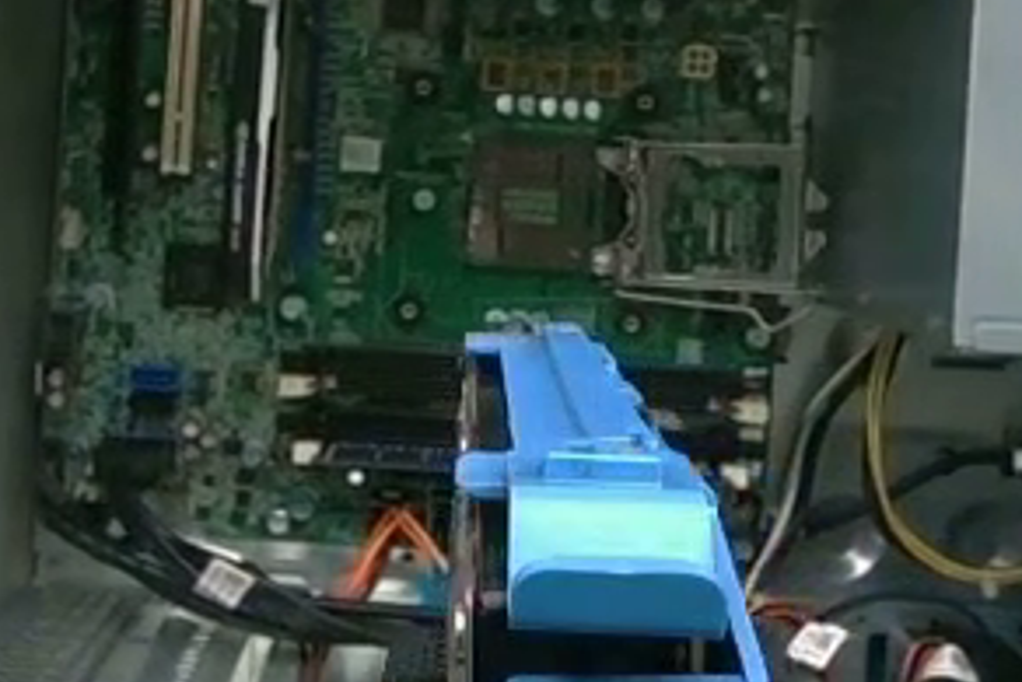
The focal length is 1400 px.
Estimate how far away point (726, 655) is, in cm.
12.4
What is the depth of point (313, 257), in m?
0.465
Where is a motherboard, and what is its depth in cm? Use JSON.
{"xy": [390, 113], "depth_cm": 46.8}
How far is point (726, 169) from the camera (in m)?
0.469
